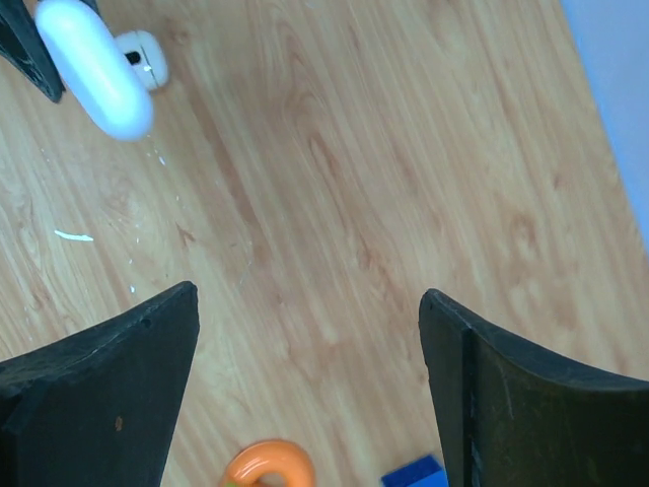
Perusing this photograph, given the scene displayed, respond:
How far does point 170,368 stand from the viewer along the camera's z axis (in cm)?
12.1

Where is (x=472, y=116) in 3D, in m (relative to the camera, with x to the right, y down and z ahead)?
(0.167, -0.144, 0.489)

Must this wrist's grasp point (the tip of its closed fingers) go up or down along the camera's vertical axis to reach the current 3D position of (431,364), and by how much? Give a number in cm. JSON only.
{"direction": "down", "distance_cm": 1.9}

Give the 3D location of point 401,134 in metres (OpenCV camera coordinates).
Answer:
(0.083, -0.118, 0.471)

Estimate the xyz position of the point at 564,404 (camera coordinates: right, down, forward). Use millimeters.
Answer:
(32, 21, 58)

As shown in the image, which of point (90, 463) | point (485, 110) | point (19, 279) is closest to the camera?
point (90, 463)

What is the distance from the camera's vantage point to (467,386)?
0.317 feet

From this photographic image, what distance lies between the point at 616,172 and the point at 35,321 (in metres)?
0.660

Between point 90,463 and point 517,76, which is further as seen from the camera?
point 517,76

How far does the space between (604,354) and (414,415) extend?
0.259 meters

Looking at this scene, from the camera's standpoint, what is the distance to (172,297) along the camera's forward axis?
13.0 centimetres

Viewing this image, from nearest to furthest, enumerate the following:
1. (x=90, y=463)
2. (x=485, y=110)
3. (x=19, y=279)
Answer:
1. (x=90, y=463)
2. (x=19, y=279)
3. (x=485, y=110)

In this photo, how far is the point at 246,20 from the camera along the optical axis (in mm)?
433

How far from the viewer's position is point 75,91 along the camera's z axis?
8.02 inches

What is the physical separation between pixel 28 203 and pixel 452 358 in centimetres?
42.1

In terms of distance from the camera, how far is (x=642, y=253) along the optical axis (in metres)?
0.543

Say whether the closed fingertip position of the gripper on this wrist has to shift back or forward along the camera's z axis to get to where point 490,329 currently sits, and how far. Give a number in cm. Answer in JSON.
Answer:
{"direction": "back", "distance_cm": 4.7}

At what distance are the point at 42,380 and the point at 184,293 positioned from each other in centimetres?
6.6

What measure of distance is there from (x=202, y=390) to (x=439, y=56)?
43.4 centimetres

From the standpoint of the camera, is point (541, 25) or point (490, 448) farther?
point (541, 25)

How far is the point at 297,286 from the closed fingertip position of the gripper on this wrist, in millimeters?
302

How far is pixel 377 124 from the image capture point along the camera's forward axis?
1.525 ft

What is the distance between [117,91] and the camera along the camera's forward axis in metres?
0.198

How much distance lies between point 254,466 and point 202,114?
0.350 m

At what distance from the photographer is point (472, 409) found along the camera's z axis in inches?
3.71

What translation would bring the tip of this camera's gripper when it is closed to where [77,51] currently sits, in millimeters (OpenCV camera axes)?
(-103, -102, 40)

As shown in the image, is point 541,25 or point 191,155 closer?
point 191,155
